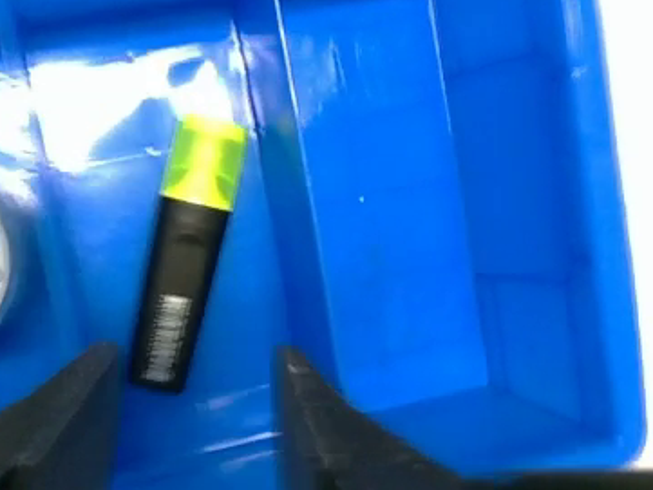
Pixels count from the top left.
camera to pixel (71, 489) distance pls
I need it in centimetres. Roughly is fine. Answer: 12cm.
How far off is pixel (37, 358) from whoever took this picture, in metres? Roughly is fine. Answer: About 0.26m from the camera.
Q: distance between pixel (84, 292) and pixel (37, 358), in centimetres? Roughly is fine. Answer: Roughly 3cm.
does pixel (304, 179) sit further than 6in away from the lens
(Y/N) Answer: Y.
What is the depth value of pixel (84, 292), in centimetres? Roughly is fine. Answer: Close to 26cm.
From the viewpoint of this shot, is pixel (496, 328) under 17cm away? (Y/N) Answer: N.
